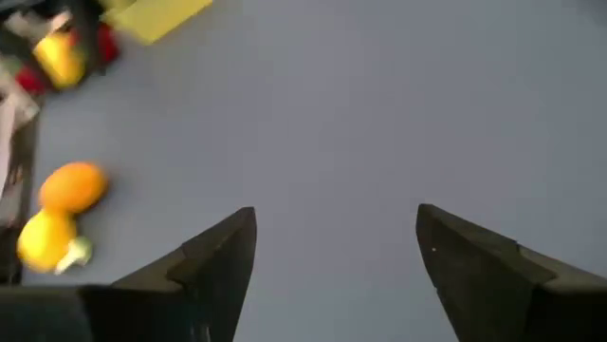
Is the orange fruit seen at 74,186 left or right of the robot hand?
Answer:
It's left for the orange fruit seen at 74,186.
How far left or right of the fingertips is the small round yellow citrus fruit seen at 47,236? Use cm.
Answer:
Something like 30.5 centimeters to the left.
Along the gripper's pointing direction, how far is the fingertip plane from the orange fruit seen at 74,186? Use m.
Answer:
The orange fruit seen at 74,186: 0.240 meters.
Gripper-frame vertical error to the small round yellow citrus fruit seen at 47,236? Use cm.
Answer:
It's 13.9 centimeters down.
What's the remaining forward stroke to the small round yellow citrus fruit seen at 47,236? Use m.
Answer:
Still 0.207 meters.
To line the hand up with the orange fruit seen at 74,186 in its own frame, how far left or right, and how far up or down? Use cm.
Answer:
You'd move 28.5 centimeters to the left and 9.1 centimeters down.
